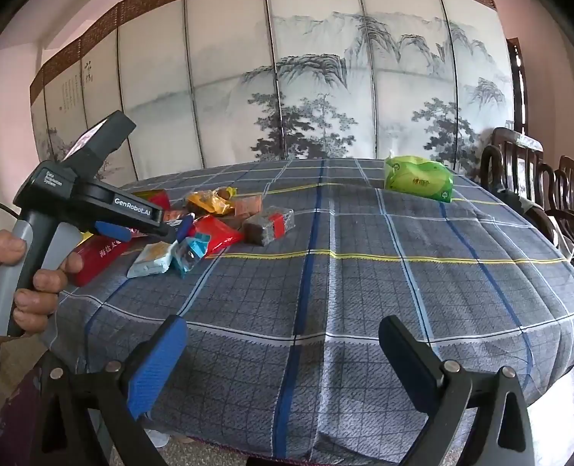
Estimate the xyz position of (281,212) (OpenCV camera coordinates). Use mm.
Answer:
(-7, -26, 303)

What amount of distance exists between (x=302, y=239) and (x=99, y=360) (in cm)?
26.3

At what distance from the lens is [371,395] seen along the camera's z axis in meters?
0.116

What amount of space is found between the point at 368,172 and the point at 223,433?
61.4cm

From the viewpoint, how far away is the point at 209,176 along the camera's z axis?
2.464 ft

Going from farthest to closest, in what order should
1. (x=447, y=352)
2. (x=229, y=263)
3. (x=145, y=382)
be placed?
(x=229, y=263) → (x=447, y=352) → (x=145, y=382)

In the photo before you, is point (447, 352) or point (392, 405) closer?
point (392, 405)

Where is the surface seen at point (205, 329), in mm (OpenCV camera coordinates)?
(-67, 79, 174)

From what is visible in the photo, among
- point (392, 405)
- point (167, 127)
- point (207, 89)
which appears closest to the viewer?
point (392, 405)

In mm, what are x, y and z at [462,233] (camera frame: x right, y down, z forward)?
(253, -4, 268)

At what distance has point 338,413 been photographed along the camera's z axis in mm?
111

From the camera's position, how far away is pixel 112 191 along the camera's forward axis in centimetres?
16.7

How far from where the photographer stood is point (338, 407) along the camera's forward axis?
4.49 inches

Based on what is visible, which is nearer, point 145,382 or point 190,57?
point 145,382

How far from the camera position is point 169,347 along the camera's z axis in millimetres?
80

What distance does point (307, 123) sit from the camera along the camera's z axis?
3.634 ft

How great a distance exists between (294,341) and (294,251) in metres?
0.120

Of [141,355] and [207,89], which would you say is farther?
[207,89]

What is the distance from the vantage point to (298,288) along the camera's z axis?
0.211m

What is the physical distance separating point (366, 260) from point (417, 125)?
1.182m

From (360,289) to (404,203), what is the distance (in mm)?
227

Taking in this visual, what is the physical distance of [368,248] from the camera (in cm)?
25.8

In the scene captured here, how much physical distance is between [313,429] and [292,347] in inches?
2.53
